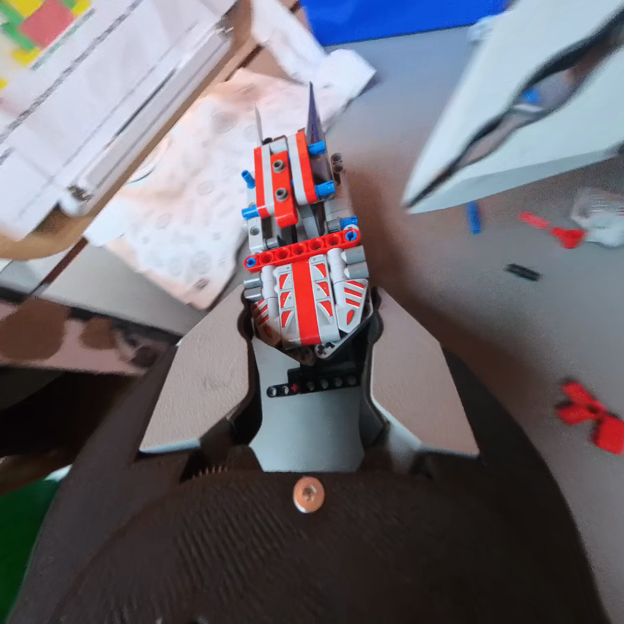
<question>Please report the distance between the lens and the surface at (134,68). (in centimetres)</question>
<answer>20.8 centimeters.</answer>
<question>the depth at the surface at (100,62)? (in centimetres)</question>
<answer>19.7 centimeters.</answer>
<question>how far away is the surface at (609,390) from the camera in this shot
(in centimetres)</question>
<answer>12.5 centimeters.</answer>
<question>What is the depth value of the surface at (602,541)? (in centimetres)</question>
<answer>10.8 centimeters.</answer>
